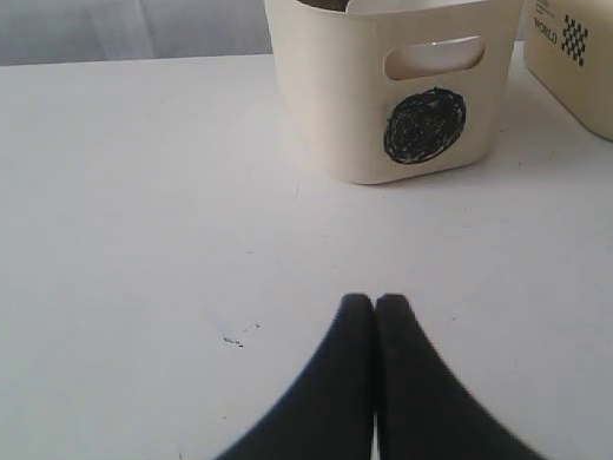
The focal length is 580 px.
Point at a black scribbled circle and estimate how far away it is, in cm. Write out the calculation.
Position in the image: (427, 124)
Edges: (384, 140), (465, 113)
Span in the image = √((465 − 384)² + (140 − 113)²) = 85 px
Real span ≈ 6.6 cm
Distance = focal length × real span ÷ span in the image = 580 × 6.6 ÷ 85 = 45.0 cm
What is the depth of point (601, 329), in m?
0.336
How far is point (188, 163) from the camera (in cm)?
49.7
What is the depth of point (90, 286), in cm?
36.9
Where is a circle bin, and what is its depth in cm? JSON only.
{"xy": [374, 127], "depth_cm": 42.8}
